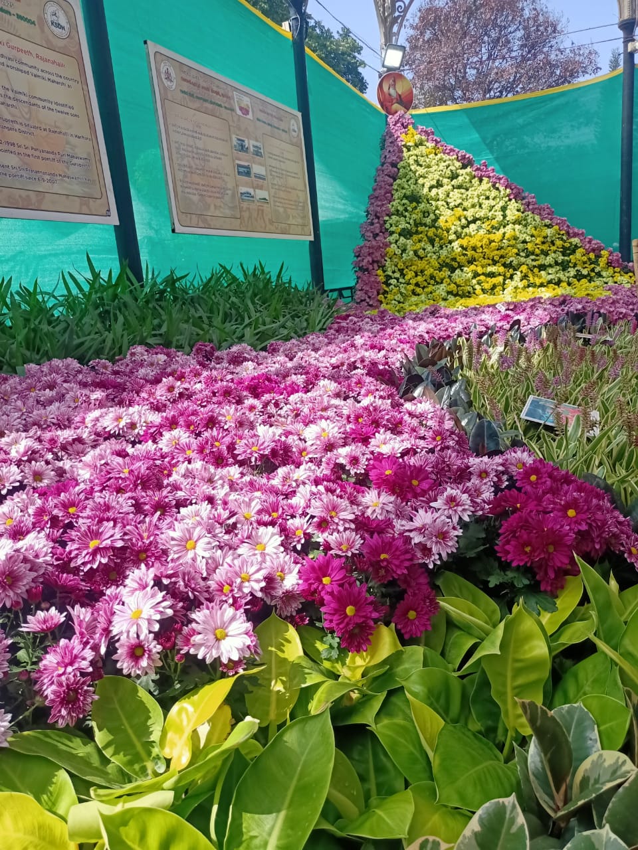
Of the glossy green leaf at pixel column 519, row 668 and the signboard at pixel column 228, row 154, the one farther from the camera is the signboard.
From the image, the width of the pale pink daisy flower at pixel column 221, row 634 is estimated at 7 centimeters.
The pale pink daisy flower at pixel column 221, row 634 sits 78 centimeters from the camera.
